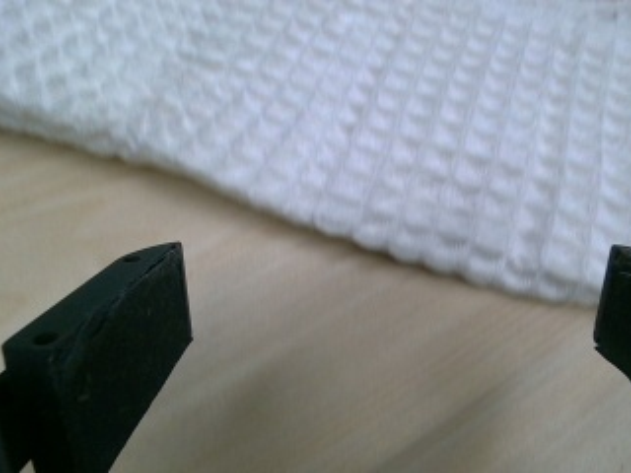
Input: Estimate the distance from the camera to point <12, 202>.
Output: 5.9 inches.
Input: Kindly provide the distance between point <176, 318> and point <434, 422>.
Output: 2.8 inches.
Input: Give me the depth of point <30, 203>.
Output: 5.9 inches.
Input: Is point <176, 318> nearer to the camera than point <468, 158>, or the other way round?
Output: Point <176, 318>.
Input: From the camera, how far is point <434, 422>?
Output: 4.4 inches.
Input: Camera distance of point <182, 150>?
Output: 5.8 inches.
Input: How far off is point <600, 361> from whoever took this picture?
Output: 4.6 inches.
